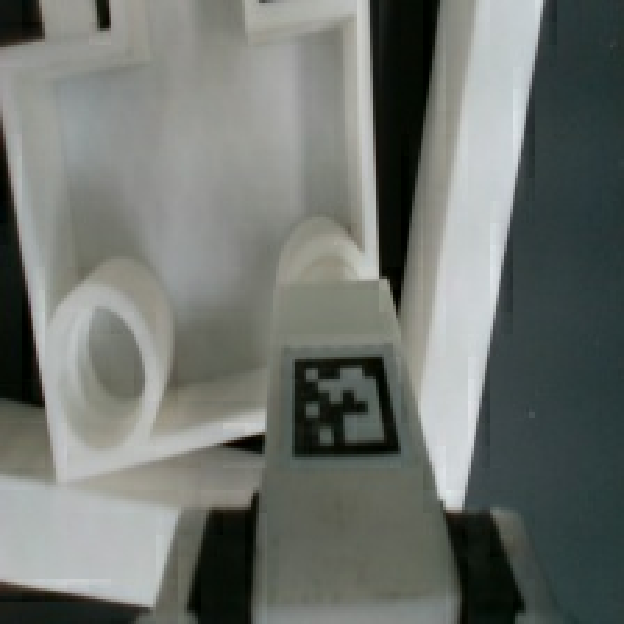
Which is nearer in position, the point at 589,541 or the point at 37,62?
the point at 37,62

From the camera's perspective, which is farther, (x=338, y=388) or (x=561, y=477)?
(x=561, y=477)

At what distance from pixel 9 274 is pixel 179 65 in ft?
0.238

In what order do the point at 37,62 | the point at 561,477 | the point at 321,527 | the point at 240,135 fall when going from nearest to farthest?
1. the point at 321,527
2. the point at 37,62
3. the point at 240,135
4. the point at 561,477

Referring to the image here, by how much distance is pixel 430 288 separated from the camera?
0.139 meters

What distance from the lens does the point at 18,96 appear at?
124mm

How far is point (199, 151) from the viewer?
15.5 cm

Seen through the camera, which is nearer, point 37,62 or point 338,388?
point 338,388

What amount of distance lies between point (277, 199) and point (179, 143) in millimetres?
35

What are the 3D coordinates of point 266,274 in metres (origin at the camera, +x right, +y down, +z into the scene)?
(-0.019, -0.007, 0.163)

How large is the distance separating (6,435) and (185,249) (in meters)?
0.066

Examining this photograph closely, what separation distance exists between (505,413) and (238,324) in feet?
0.361

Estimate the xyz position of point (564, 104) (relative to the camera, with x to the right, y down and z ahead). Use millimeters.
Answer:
(92, -43, 165)

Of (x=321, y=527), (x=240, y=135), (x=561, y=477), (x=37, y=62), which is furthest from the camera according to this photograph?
(x=561, y=477)

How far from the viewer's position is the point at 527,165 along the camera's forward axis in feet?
0.547

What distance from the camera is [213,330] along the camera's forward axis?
0.164 metres

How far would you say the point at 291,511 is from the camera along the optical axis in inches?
2.68

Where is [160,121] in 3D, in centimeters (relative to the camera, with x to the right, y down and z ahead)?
(-5.4, -3.6, 15.2)

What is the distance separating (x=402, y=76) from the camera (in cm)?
15.7

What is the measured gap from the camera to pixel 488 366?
0.177 metres

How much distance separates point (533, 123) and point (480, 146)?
45mm

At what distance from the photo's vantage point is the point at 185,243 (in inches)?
6.25

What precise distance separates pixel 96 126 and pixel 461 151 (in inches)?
4.70
